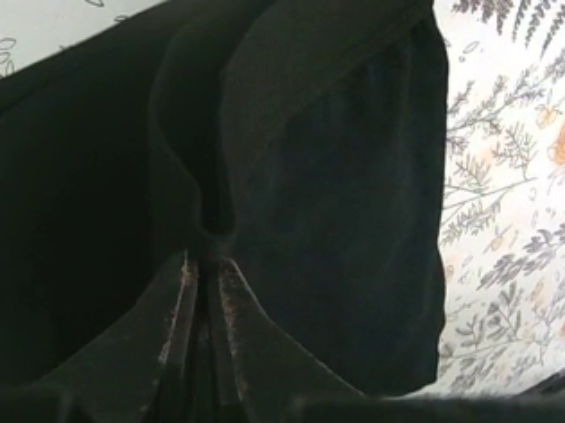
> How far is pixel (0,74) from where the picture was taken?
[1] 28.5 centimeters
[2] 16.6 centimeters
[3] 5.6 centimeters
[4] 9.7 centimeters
2
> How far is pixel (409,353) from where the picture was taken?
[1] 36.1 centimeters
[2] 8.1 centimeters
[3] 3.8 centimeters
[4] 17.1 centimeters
1
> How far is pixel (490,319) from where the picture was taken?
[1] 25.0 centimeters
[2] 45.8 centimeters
2
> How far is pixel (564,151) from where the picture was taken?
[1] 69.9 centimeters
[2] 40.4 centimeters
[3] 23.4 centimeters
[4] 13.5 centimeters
2
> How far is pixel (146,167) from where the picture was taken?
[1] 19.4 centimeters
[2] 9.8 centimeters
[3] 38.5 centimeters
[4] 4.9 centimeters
1
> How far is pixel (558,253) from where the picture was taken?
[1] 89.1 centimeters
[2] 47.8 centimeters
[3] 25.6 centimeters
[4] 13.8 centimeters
2
